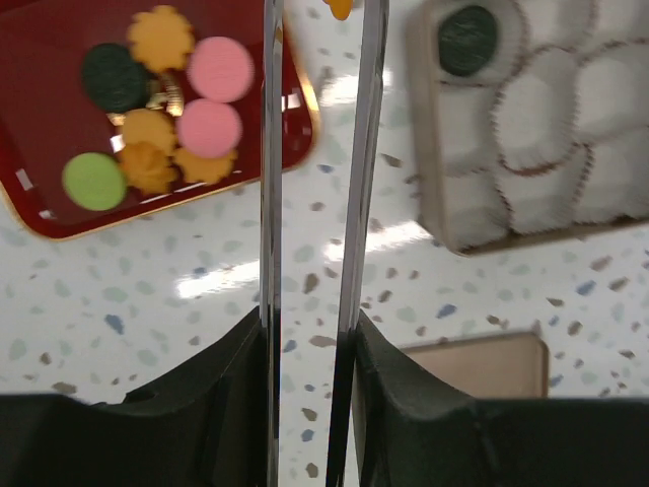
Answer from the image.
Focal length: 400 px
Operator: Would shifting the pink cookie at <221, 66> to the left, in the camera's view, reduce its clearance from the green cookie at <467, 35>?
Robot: no
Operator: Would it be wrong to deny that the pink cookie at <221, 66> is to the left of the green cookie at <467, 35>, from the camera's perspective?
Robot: yes
